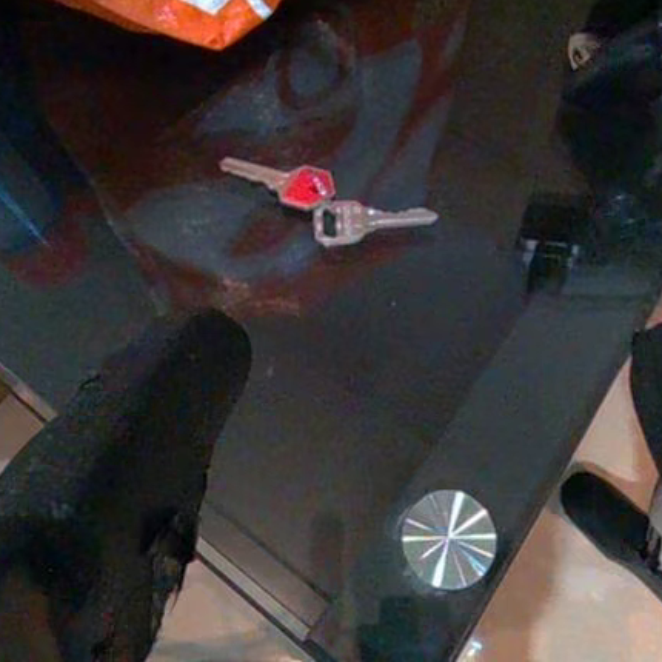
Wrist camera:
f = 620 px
gripper opening for the round metal fitting (cm) = 3.1
the round metal fitting observed depth (cm) = 19.3
